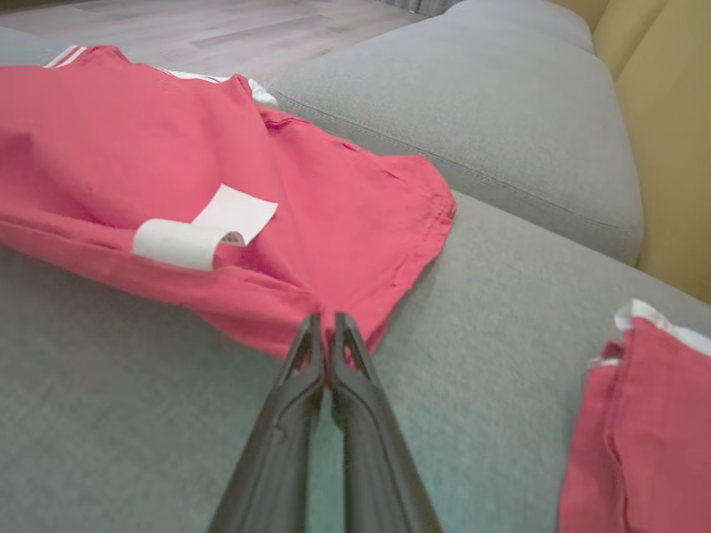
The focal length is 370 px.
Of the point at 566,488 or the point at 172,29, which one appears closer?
the point at 566,488

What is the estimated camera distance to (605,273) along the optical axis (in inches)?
11.29

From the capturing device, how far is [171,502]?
4.41 inches

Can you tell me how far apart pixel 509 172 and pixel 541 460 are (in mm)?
374

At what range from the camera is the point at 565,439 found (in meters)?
0.165

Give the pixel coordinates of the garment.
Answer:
[93,162]

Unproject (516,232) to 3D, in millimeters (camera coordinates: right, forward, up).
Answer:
(124, 296, 26)

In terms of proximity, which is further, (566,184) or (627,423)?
(566,184)

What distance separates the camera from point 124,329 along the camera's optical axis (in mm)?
150

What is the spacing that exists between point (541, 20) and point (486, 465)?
1.848 metres

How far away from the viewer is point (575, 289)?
0.254 m

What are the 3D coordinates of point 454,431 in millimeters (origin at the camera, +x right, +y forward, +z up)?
(42, 154, -71)

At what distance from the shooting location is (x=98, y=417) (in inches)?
4.87

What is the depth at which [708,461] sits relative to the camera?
133 millimetres

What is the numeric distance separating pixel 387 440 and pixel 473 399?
119 millimetres

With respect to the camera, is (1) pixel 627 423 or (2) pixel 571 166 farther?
(2) pixel 571 166

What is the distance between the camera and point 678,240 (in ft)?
1.442

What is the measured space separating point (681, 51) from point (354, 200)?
2.947 feet
